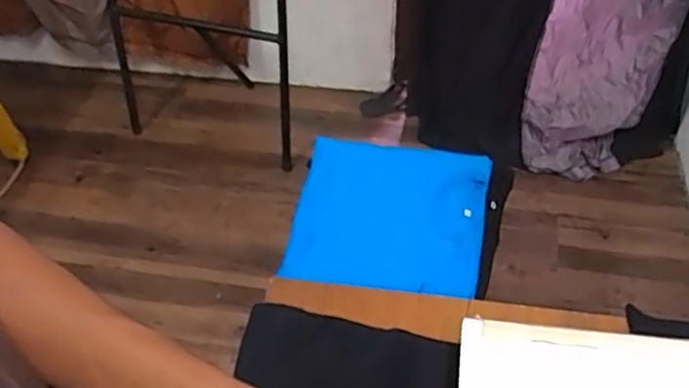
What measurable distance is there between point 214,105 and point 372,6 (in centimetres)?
67.9

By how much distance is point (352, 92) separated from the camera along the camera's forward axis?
2278mm

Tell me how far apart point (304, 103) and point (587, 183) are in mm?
965

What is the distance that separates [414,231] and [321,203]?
204mm

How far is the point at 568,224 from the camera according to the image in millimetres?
1907

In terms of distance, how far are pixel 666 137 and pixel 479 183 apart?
1267mm

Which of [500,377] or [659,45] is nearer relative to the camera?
[500,377]

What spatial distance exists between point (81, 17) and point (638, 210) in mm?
1799

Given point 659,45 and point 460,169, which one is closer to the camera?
point 460,169

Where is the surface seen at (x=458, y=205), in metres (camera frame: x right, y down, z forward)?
(0.207, 0.020, 1.196)

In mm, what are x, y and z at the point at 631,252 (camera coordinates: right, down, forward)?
(806, 166, 1846)

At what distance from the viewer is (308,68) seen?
7.319 feet

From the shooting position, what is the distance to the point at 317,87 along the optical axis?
2.29 metres

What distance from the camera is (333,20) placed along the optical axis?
2.02m

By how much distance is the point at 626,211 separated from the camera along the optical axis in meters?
1.93

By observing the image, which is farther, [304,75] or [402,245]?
[304,75]

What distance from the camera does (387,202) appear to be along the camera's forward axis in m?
1.24

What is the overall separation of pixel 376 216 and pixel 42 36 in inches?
68.12

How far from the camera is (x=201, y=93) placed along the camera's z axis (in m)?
2.32

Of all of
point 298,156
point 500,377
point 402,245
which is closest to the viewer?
point 500,377

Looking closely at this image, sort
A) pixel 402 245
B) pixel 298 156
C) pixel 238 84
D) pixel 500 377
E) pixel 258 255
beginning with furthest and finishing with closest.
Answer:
pixel 238 84 → pixel 298 156 → pixel 258 255 → pixel 402 245 → pixel 500 377

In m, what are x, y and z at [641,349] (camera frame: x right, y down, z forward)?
(0.261, 0.137, 0.578)

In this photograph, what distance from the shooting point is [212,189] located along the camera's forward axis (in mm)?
2027
